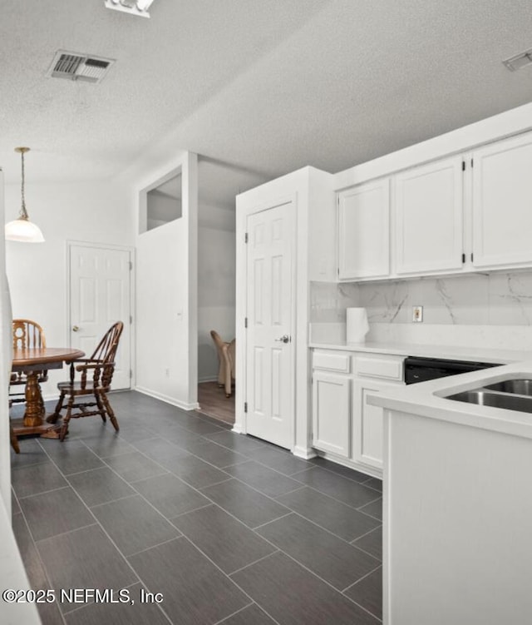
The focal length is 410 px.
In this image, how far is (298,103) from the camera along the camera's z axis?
345 centimetres

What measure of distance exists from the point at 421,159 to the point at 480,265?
0.84 m

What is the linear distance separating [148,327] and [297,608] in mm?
4660

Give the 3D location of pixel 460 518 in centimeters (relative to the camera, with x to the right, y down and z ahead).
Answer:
(48, 51, 102)

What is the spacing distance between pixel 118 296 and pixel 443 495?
5.64 metres

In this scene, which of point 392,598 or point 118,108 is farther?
point 118,108

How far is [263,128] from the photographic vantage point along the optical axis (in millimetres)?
3967

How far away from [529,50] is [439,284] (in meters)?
1.57

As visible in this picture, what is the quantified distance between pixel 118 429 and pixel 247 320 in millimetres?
1644

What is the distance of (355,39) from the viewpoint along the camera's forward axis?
261 centimetres

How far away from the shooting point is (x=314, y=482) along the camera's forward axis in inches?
107

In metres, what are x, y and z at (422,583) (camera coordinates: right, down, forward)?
(0.41, 0.71, 1.09)

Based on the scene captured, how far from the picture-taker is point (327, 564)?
1830 mm

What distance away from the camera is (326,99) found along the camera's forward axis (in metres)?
3.35

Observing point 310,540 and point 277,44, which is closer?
point 310,540

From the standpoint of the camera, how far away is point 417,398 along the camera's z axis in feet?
3.77

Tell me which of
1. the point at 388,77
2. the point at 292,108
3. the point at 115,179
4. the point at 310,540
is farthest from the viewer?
the point at 115,179

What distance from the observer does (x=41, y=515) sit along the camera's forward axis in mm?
2293

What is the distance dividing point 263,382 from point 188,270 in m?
1.87

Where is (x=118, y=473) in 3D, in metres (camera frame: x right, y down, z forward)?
(-1.03, 1.12, 2.89)

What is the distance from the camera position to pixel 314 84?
10.3 feet

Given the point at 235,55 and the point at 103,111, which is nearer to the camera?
the point at 235,55

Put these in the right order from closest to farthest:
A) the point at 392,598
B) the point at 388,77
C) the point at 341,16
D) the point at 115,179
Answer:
the point at 392,598, the point at 341,16, the point at 388,77, the point at 115,179
